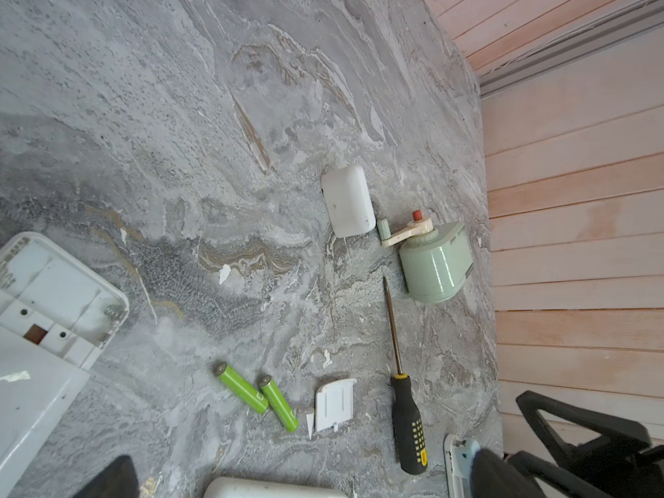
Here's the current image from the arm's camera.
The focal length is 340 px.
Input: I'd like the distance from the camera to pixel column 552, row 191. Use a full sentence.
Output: In camera coordinates, pixel column 552, row 191 has a depth of 70.3 centimetres.
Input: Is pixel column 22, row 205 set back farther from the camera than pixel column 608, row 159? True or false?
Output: False
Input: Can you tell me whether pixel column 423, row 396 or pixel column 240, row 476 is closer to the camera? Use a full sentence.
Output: Depth-wise, of pixel column 423, row 396 and pixel column 240, row 476, the nearer is pixel column 240, row 476.
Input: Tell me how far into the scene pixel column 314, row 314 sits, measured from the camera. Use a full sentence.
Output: The camera is separated from pixel column 314, row 314 by 27.2 centimetres.
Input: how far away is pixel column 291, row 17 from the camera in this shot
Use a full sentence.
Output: From where the picture was taken, pixel column 291, row 17 is about 29.0 centimetres away.
